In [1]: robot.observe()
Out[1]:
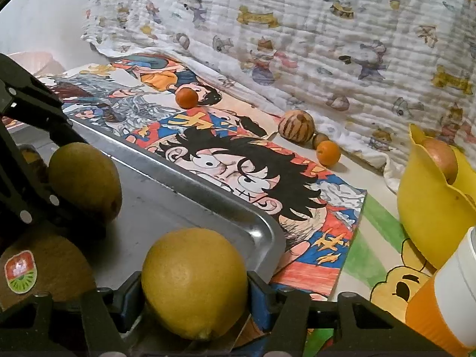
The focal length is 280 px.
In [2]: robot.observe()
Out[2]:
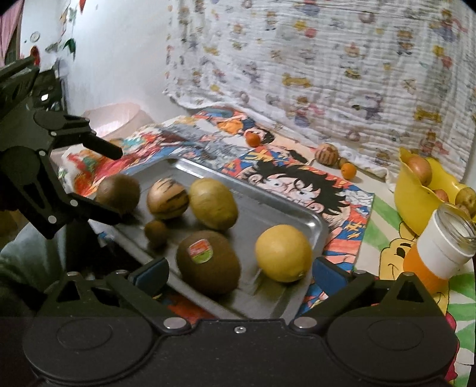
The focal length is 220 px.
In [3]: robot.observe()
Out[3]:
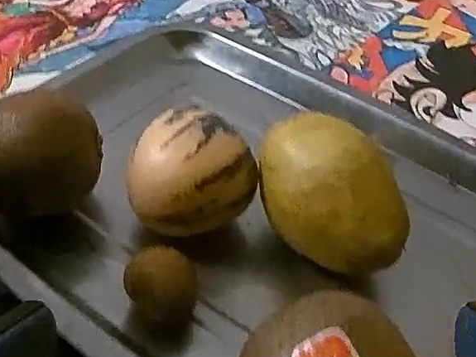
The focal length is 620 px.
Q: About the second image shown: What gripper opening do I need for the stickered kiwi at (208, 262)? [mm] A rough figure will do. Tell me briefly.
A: roughly 55 mm
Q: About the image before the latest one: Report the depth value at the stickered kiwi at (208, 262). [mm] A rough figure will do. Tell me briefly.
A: Roughly 185 mm.
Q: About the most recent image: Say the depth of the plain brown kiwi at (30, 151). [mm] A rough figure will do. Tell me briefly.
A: It's 242 mm away.
